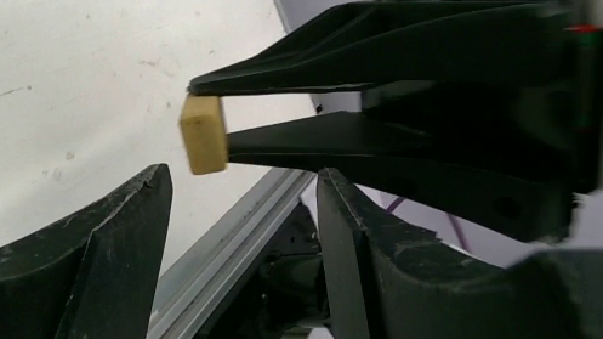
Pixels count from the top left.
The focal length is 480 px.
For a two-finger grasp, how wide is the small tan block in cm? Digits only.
1.4
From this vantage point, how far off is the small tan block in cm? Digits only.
15.7
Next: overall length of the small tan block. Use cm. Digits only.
2.9
